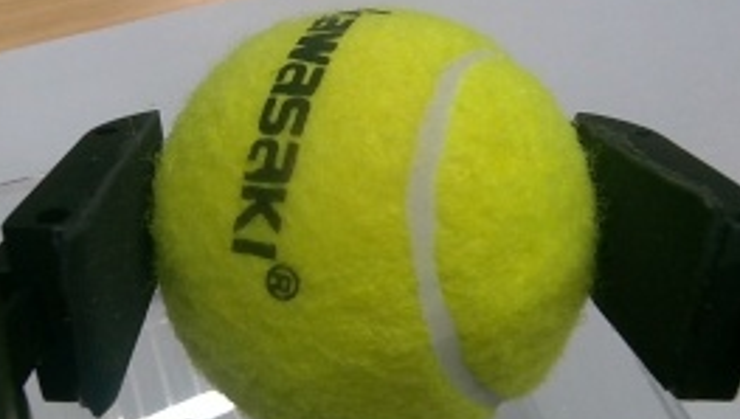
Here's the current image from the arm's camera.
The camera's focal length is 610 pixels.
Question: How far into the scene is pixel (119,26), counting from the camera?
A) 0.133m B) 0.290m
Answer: B)

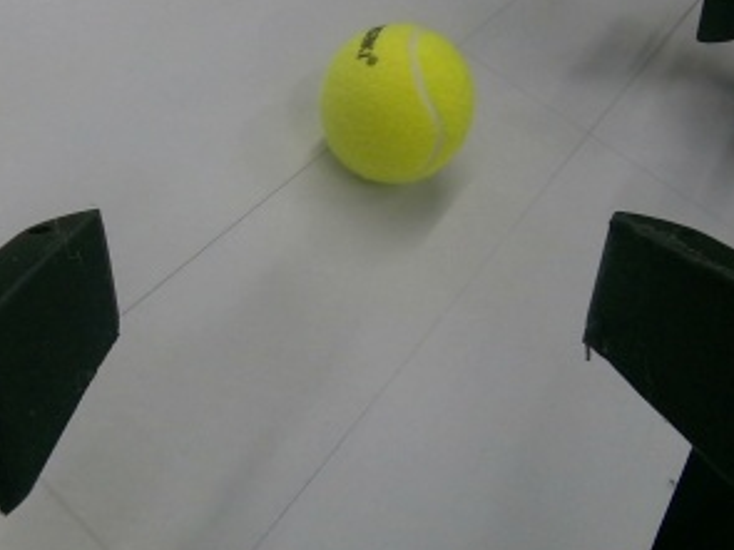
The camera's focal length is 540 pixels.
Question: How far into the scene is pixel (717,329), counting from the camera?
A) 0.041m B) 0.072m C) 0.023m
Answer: B)

